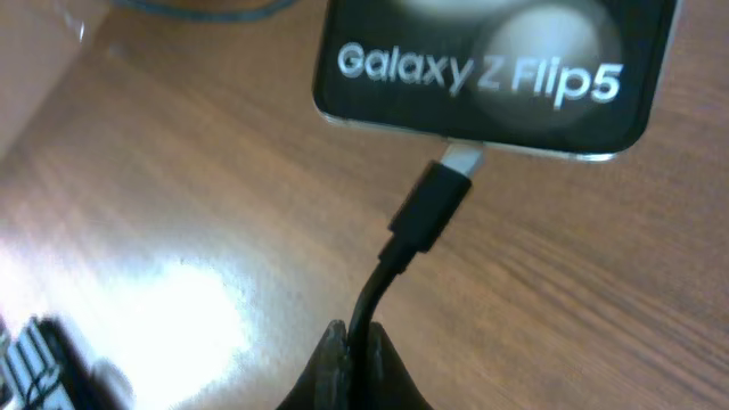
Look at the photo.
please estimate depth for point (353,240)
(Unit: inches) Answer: 12.8 inches
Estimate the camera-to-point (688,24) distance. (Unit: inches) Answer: 10.9 inches
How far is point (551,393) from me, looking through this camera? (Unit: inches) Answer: 9.3 inches
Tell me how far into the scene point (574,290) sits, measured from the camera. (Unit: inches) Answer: 9.8 inches
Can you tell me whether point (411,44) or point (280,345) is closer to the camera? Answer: point (411,44)
